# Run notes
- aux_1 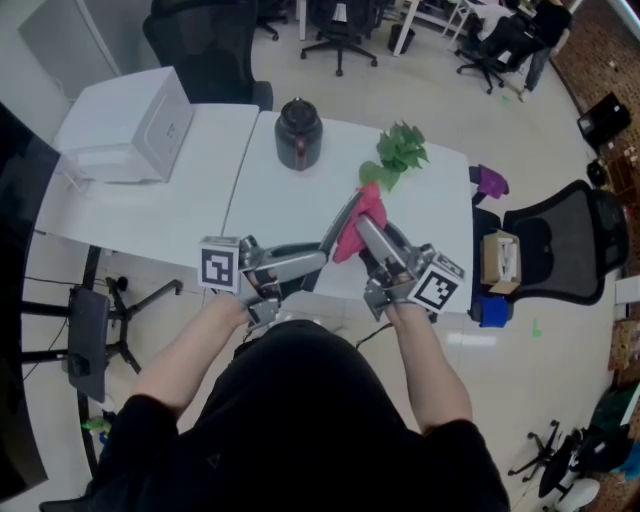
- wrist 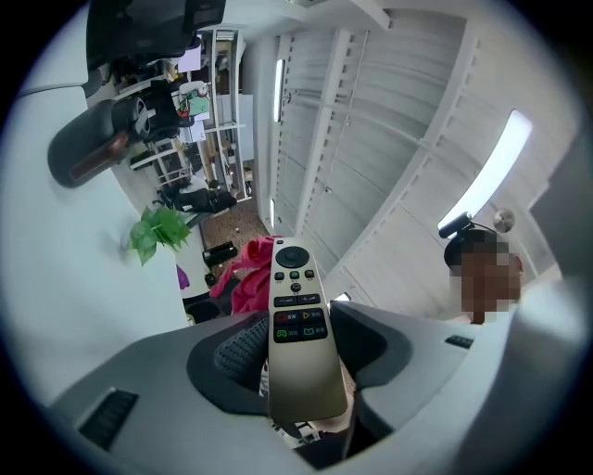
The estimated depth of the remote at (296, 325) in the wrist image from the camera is 8 centimetres.
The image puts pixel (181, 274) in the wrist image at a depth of 69 centimetres.
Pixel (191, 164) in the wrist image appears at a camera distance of 236 centimetres.
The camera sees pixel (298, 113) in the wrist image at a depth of 227 centimetres.
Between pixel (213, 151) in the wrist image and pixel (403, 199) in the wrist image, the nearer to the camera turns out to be pixel (403, 199) in the wrist image.
